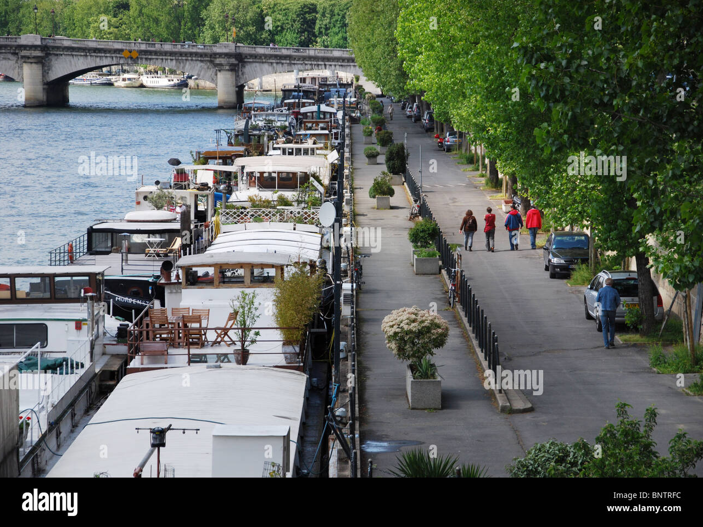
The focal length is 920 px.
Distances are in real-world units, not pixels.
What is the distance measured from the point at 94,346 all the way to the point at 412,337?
8200mm

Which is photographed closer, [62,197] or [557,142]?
[557,142]

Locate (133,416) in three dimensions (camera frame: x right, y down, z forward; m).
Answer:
(-3.64, 2.57, 15.44)

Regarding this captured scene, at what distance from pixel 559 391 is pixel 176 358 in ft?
26.2

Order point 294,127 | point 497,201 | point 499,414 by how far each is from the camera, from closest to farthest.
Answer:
point 499,414, point 497,201, point 294,127

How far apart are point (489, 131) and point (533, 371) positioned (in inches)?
512

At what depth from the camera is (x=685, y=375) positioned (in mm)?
18438

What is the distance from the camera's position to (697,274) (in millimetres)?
11938

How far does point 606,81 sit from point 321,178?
29.6m

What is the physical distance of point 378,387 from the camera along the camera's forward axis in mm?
18141

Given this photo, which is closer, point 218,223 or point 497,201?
point 218,223

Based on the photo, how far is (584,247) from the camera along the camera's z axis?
29016 mm

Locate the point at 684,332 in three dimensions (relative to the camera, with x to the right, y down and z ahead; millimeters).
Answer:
(7241, 1510, 20063)

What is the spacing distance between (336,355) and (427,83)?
28.5 metres

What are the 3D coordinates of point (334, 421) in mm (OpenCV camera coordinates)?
(-245, 2311, 13508)

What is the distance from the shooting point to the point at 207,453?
1394cm

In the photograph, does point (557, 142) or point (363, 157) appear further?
point (363, 157)

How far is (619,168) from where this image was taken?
45.2 feet

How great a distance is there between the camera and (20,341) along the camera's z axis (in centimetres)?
2058

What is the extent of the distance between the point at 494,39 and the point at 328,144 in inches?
1334

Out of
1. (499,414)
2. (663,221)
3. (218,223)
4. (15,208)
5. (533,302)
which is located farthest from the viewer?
(15,208)

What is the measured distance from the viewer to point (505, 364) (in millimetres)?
19453

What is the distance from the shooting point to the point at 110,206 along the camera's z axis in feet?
202
